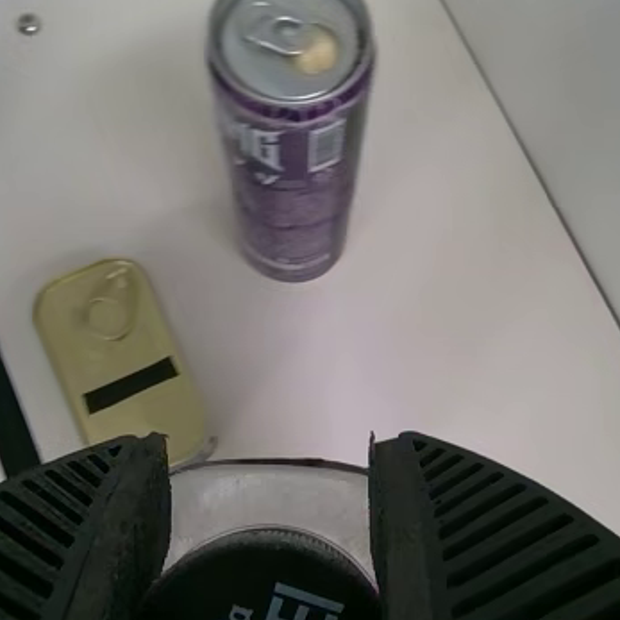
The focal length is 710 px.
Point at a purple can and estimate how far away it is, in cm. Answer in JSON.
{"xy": [292, 41], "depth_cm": 22.8}
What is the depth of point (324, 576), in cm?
9.2
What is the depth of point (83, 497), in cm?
10.1
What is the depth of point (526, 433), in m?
0.36
